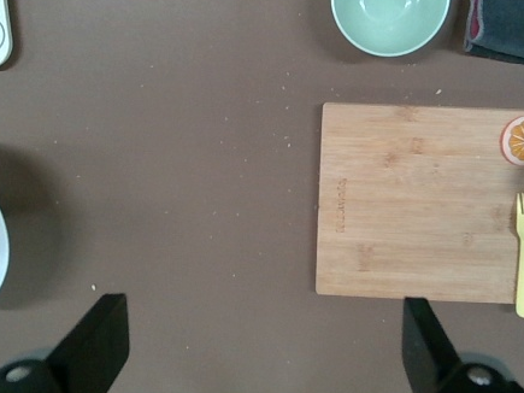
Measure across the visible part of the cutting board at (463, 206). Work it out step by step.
Real size ≈ 23.6 cm
Opposite edges: (459, 300), (468, 109)
Size in the image = sqrt((468 - 459)^2 + (300 - 109)^2) = 191 px
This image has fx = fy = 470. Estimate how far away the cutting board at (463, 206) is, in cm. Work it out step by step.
Distance = focal length * real size / size in the image = 470 * 23.6 / 191 = 58.1 cm
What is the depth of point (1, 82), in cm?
56.5
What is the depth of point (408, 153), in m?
0.54
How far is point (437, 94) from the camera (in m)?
0.54
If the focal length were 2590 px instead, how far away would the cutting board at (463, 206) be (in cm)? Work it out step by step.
Distance = focal length * real size / size in the image = 2590 * 23.6 / 191 = 320.0 cm
